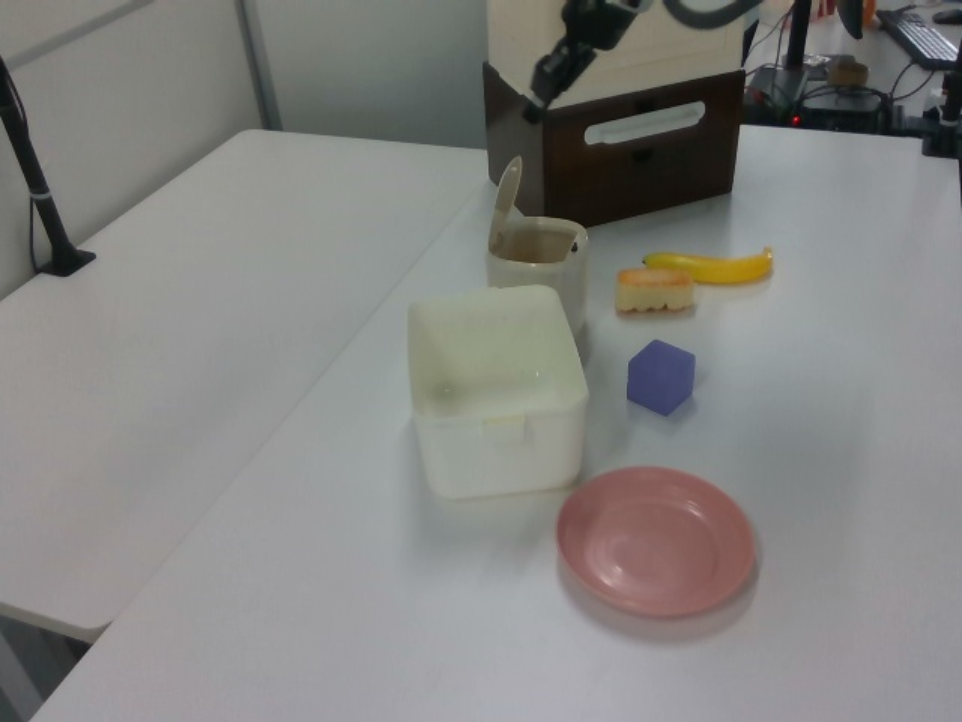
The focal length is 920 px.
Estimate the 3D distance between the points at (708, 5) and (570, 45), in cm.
20.4
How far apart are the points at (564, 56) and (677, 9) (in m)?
0.18
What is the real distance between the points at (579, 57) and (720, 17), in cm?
21.6
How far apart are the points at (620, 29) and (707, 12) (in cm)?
16.7
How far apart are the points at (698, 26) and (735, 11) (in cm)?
4.0
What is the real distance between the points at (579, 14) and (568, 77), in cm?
7.8
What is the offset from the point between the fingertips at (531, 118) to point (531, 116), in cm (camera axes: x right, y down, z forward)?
-0.1, 0.2, -1.6
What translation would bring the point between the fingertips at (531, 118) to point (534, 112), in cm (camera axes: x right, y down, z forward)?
0.2, -0.2, -2.1
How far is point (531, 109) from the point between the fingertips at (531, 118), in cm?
2.2
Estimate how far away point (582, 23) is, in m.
1.00
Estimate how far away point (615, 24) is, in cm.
99.5
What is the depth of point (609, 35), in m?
1.00
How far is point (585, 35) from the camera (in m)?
1.00
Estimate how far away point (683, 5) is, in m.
0.86
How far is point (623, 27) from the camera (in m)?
1.00
